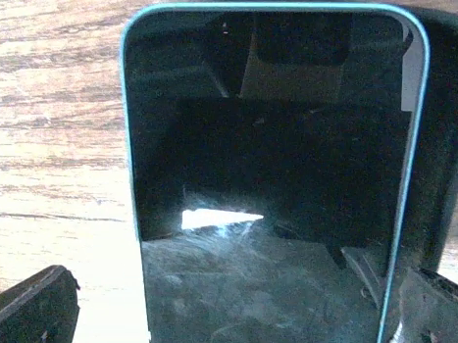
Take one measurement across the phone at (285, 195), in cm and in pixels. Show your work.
Real span: about 7.0 cm
Edges: (132, 195), (406, 195)
Apparent span = 406 - 132 = 274 px
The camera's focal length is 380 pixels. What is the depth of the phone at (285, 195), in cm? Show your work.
Distance = focal length * real span / apparent span = 380 * 7.0 / 274 = 9.7 cm
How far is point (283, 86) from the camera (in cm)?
8.9
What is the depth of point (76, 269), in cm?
15.6
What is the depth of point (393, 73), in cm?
8.4
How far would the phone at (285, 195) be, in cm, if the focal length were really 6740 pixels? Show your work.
Distance = focal length * real span / apparent span = 6740 * 7.0 / 274 = 172.2 cm
